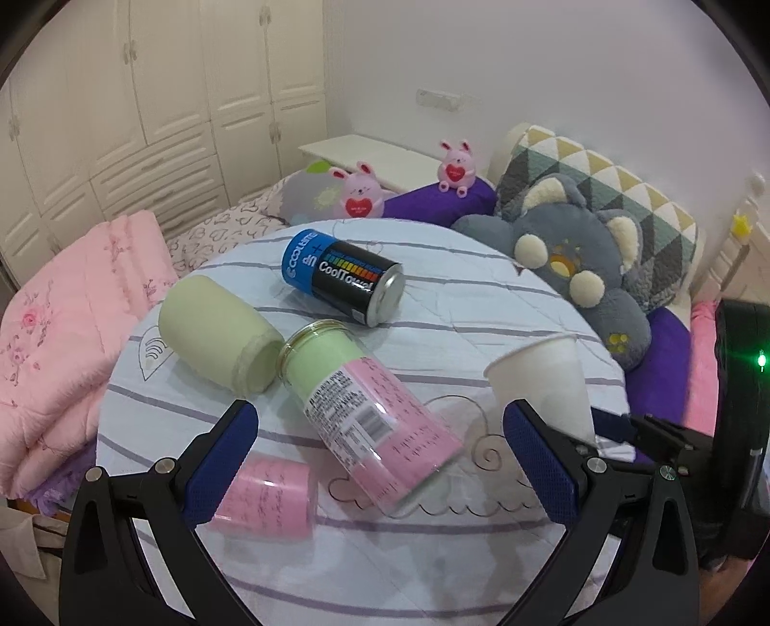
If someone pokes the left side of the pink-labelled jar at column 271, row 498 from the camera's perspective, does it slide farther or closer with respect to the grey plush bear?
closer
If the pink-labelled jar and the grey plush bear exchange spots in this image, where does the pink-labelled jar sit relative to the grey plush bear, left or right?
right
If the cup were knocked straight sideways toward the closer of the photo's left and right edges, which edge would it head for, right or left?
right
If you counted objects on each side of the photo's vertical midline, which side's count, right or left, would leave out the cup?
left
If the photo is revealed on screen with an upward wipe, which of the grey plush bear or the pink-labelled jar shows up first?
the pink-labelled jar
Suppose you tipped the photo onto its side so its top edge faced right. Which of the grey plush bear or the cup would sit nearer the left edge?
the cup
